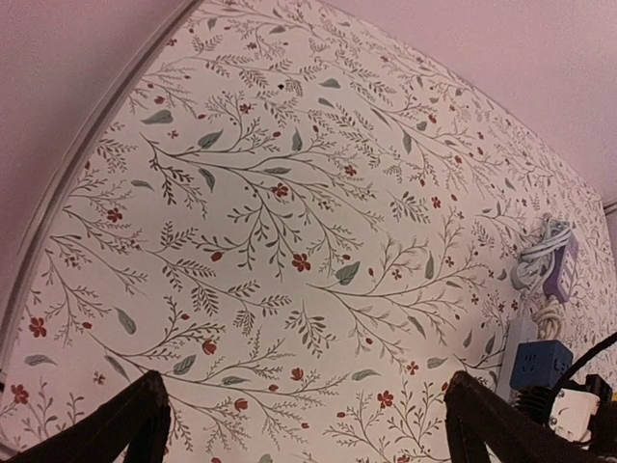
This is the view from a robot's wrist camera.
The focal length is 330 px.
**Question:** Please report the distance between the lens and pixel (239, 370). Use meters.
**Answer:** Along the camera's viewing axis, pixel (239, 370) is 0.257 meters out.

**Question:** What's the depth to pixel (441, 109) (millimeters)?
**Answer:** From the viewpoint of this photo, pixel (441, 109) is 485 millimeters away.

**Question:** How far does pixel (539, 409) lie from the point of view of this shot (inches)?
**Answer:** The range from the camera to pixel (539, 409) is 7.8 inches.

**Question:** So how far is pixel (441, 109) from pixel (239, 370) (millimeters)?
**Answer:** The segment joining pixel (441, 109) and pixel (239, 370) has a length of 477 millimeters.

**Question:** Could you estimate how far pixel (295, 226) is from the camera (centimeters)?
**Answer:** Pixel (295, 226) has a depth from the camera of 32.1 centimeters.

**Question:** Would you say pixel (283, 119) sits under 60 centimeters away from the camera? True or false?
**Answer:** True

